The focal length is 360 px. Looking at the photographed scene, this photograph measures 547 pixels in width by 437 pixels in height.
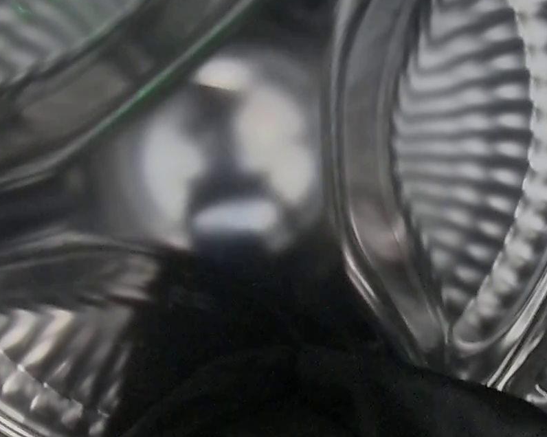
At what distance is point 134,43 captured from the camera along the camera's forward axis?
0.124 meters

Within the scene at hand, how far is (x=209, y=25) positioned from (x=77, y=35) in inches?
1.90

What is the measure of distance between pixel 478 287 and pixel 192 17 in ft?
0.674

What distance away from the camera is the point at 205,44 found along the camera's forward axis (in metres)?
0.126

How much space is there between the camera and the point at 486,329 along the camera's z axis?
0.661 ft

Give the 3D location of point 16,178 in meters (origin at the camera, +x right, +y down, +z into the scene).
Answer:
(-0.104, -0.021, 0.135)

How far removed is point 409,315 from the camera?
0.574ft

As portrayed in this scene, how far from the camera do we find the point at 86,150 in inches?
5.23

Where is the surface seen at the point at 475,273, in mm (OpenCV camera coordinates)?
(122, 28, 194)

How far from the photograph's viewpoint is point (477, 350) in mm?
201

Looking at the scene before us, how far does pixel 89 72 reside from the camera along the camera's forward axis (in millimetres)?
125

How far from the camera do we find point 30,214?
14.0cm

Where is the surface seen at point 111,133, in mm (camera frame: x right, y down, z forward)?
(-60, -33, 132)

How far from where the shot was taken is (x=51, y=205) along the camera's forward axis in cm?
13.9
